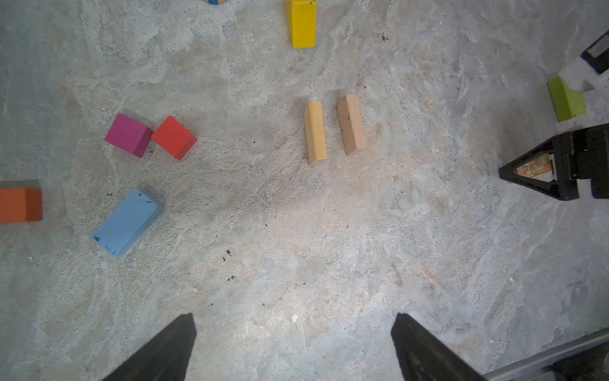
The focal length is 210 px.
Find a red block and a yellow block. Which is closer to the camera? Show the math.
Red block: at (174, 138), depth ≈ 22.1 cm
Yellow block: at (305, 28), depth ≈ 25.0 cm
Depths: 22.1 < 25.0
Closer: red block
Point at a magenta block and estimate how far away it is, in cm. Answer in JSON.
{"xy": [127, 135], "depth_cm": 21.4}
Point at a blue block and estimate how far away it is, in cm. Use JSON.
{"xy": [119, 232], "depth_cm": 21.0}
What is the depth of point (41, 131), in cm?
21.6
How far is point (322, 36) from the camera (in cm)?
26.8
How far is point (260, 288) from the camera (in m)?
0.242
